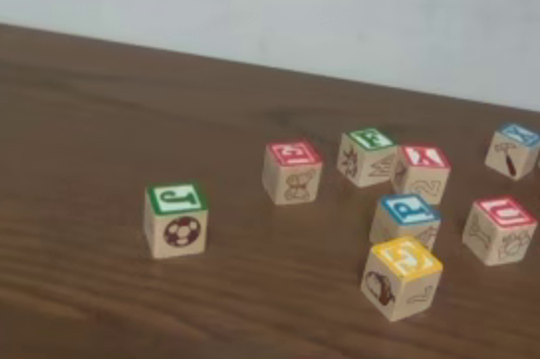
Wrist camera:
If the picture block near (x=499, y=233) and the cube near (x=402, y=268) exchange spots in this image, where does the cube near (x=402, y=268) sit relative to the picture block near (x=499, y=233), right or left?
right
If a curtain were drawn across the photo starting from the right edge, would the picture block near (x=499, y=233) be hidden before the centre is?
yes
